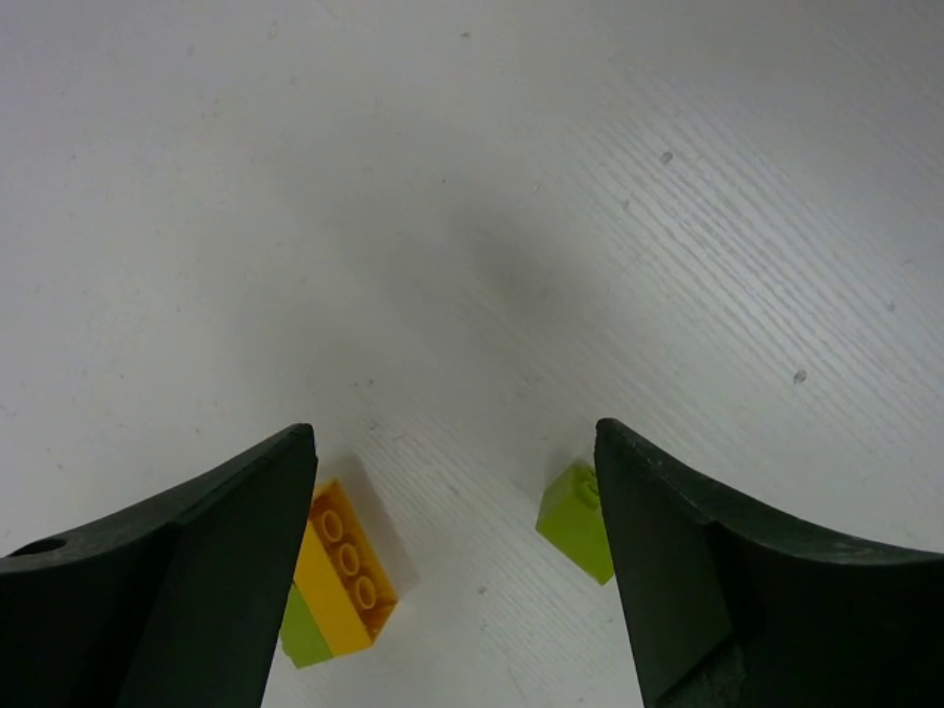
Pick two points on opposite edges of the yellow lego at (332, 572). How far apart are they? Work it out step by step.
Actual span ≈ 3.6 cm
Endpoints: (298, 589), (374, 552)
Apparent span = √((374 - 298)² + (589 - 552)²) = 85 px
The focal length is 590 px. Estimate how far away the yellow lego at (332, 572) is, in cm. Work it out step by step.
Depth = focal length × actual span / apparent span = 590 × 3.6 / 85 = 25.0 cm
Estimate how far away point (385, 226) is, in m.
0.230
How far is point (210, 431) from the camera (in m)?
0.265
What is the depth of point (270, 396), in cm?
25.5
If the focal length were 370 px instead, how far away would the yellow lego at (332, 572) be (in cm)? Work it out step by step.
Depth = focal length × actual span / apparent span = 370 × 3.6 / 85 = 15.7 cm
